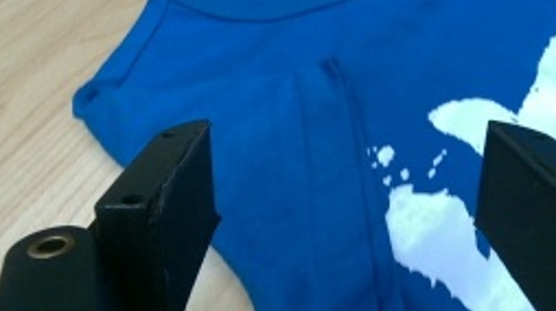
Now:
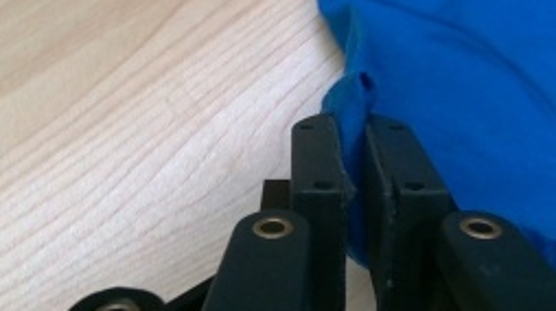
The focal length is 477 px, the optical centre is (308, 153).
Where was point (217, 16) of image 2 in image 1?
[12, 139]
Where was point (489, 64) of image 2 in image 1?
[228, 154]
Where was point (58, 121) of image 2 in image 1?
out of view
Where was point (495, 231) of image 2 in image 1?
on the gripper
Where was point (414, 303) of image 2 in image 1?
on the gripper
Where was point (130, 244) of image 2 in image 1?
out of view
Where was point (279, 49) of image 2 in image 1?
[61, 162]
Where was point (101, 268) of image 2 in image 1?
out of view
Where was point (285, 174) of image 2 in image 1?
hidden
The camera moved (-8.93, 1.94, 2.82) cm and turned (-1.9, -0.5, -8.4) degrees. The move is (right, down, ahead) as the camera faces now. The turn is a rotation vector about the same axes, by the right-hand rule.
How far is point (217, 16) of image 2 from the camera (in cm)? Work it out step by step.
Match in image 1: (12, 139)
Lens distortion: small
With the camera's turn undone = (12, 139) rotated by (1.9, 0.5, 8.4) degrees = (23, 81)
Parallax in x = 23 - 217 = -194 px
Pixels from centre = 23 - 308 = -285 px
Depth = (focal length * move right - pixels from centre * move ahead) / parallax = (477 * (-8.93) - (-285) * 2.82) / (-194) = (-4259.61 - (-803.7)) / (-194) = -3455.91 / (-194) = 17.8 cm
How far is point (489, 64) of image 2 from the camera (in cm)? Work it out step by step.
Match in image 1: (228, 154)
Lens distortion: small
With the camera's turn undone = (228, 154) rotated by (1.9, 0.5, 8.4) degrees = (234, 127)
Parallax in x = 234 - 489 = -255 px
Pixels from centre = 234 - 308 = -74 px
Depth = (focal length * move right - pixels from centre * move ahead) / parallax = (477 * (-8.93) - (-74) * 2.82) / (-255) = (-4259.61 - (-208.68)) / (-255) = -4050.93 / (-255) = 15.9 cm
